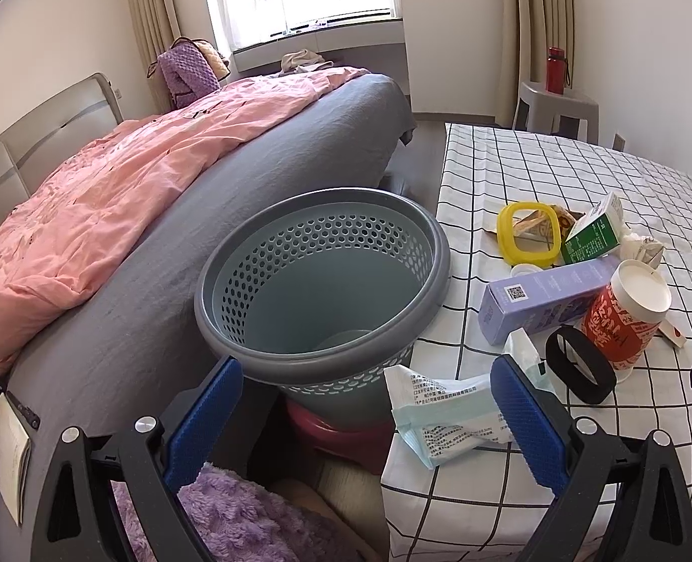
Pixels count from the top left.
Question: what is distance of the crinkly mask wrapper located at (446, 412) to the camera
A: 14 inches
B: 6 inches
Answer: B: 6 inches

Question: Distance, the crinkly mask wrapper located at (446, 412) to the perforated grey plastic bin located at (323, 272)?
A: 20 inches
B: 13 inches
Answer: B: 13 inches

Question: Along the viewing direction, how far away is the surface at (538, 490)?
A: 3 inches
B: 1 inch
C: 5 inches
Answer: C: 5 inches

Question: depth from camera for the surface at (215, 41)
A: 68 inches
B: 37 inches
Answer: A: 68 inches

